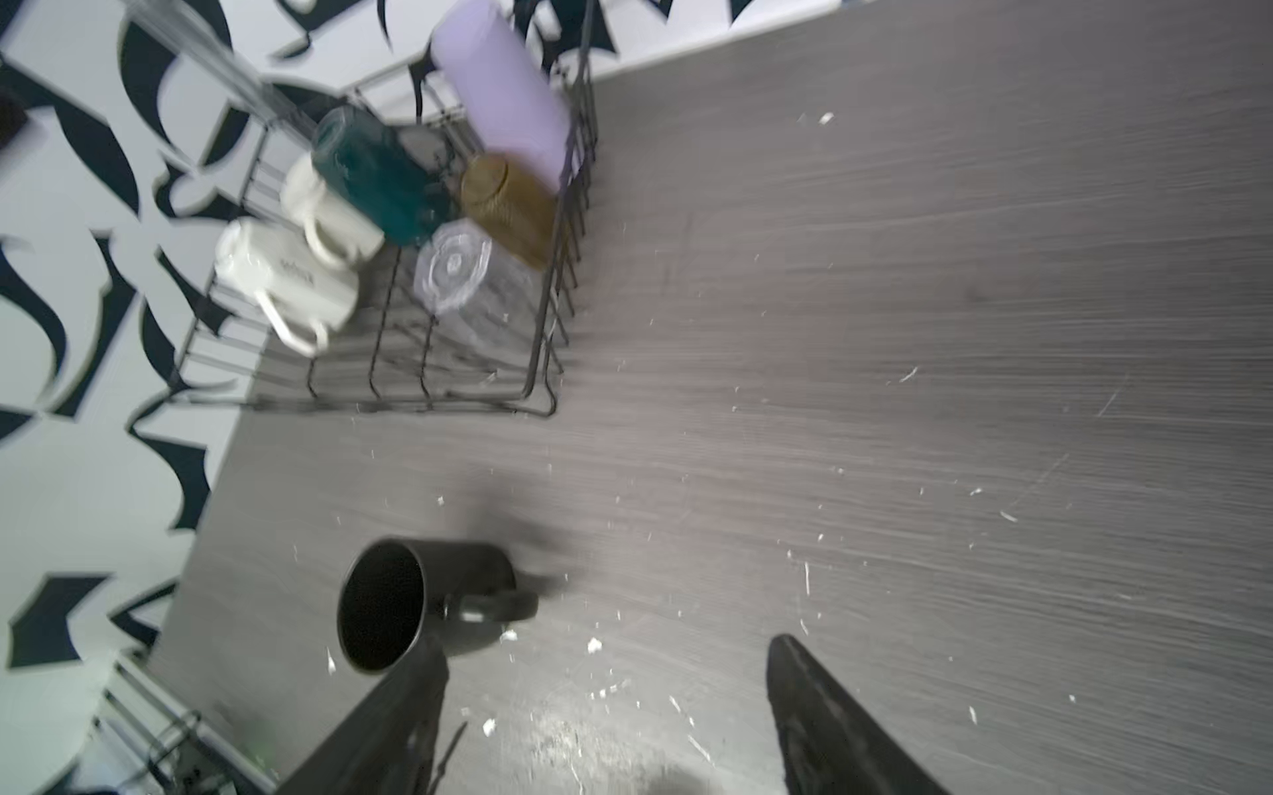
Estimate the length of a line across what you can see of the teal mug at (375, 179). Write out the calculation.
Real span ≈ 7.1 cm
Edges: (351, 204), (406, 149)
Span in the image = √((406 − 351)² + (204 − 149)²) = 78 px
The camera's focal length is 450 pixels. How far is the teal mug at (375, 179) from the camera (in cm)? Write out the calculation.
Depth = focal length × real span ÷ span in the image = 450 × 7.1 ÷ 78 = 41.0 cm
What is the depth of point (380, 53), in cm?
56.7
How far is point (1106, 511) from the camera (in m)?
0.226
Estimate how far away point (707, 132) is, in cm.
40.5
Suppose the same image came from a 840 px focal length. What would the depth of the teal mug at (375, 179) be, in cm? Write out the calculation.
Depth = focal length × real span ÷ span in the image = 840 × 7.1 ÷ 78 = 76.5 cm
